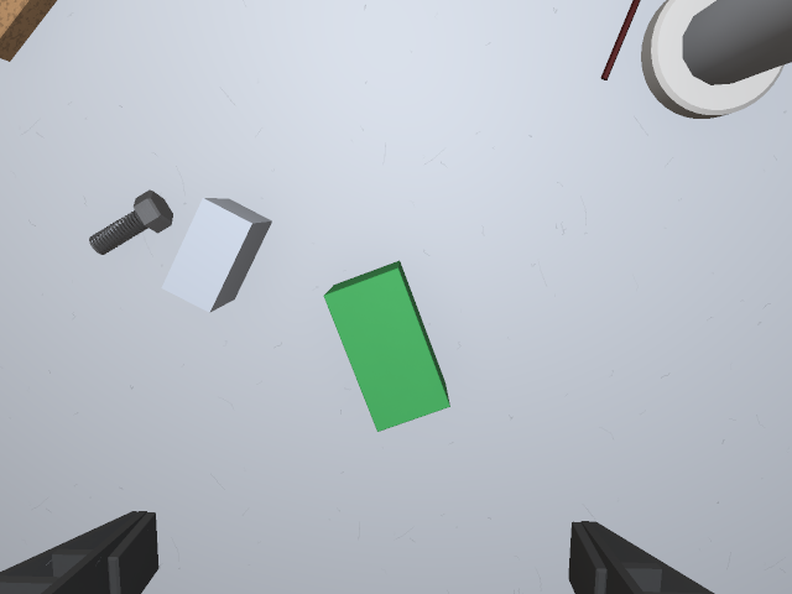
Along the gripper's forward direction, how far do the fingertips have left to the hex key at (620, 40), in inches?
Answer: 11.5 in
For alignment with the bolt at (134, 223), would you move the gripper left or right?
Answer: left
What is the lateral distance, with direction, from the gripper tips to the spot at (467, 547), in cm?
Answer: 5.8 cm right
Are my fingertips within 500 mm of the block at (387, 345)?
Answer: yes
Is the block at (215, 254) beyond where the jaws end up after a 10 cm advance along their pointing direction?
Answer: yes
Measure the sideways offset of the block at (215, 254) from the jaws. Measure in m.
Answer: 0.114 m left
